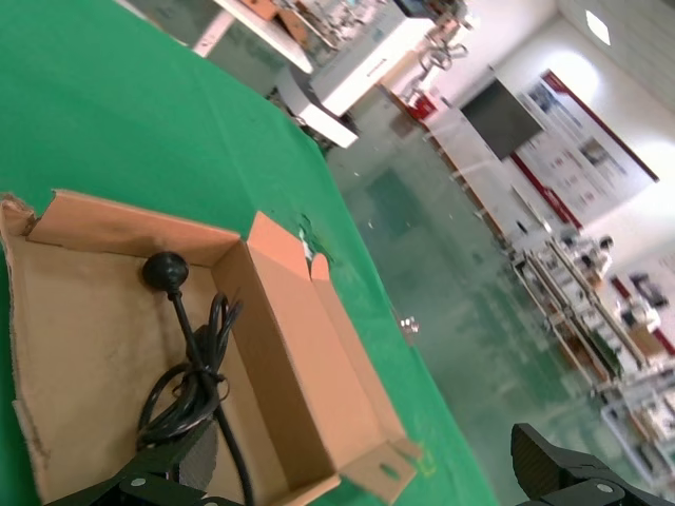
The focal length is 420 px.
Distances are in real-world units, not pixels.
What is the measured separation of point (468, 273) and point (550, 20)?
4728 mm

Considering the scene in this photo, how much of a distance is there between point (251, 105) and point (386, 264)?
236.4 cm

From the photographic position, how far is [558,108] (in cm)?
641.1

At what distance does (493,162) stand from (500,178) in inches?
11.43

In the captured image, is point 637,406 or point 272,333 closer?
point 272,333

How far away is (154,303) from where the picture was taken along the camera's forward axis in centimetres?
35.0

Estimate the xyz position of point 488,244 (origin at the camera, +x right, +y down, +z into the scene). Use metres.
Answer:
(2.301, -0.181, 6.374)

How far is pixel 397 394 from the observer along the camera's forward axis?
0.571m

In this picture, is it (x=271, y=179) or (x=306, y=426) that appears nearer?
(x=306, y=426)

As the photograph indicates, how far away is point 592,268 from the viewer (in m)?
5.874

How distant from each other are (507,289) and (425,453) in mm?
5589

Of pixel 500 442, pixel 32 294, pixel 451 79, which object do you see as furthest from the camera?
pixel 451 79

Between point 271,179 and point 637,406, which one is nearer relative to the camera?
point 271,179

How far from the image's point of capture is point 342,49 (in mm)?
2815

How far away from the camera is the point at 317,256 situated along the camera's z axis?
0.599 metres

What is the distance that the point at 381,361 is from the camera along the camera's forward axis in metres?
0.593

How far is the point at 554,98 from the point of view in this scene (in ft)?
21.160

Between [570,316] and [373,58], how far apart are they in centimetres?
488.8

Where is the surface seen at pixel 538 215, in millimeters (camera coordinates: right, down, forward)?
(3050, -618, 6317)

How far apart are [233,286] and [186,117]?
30.3cm

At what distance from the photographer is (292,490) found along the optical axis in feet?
1.107

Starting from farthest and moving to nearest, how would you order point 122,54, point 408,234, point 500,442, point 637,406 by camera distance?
point 637,406 > point 408,234 > point 500,442 > point 122,54

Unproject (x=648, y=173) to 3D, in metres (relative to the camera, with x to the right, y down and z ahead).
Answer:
(4.397, -1.176, 5.826)
